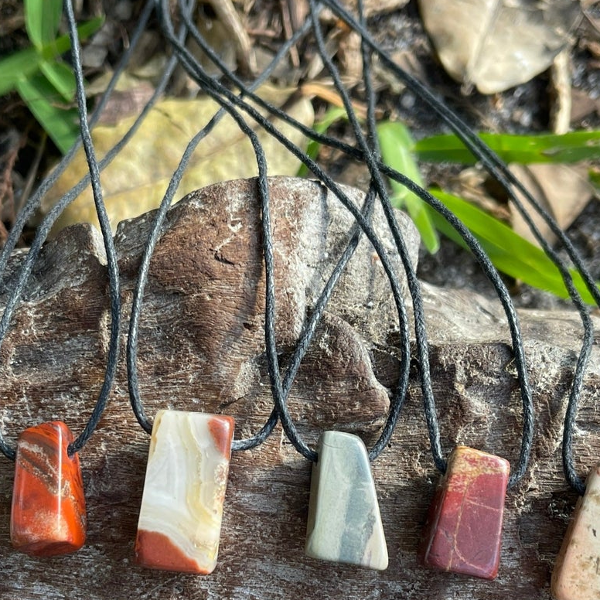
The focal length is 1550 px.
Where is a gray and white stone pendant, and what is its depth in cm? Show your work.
Position in the image: (344, 506)
Edges: (335, 432), (352, 564)
Size in the image = √((352 − 335)² + (564 − 432)²) = 133 px
Real size ≈ 2.0 cm
Distance from the camera = focal length × real size / size in the image = 1550 × 2.0 / 133 = 23.3 cm
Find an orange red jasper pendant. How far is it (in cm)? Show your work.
Position in the image: (48, 492)
Edges: (46, 421), (49, 556)
Size in the image = √((49 − 46)² + (556 − 421)²) = 135 px
Real size ≈ 2.0 cm
Distance from the camera = focal length × real size / size in the image = 1550 × 2.0 / 135 = 23.0 cm
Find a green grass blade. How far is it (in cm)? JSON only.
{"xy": [541, 264], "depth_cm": 30.6}
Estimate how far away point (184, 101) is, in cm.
31.6
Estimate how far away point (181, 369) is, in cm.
24.0
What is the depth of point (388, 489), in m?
0.241
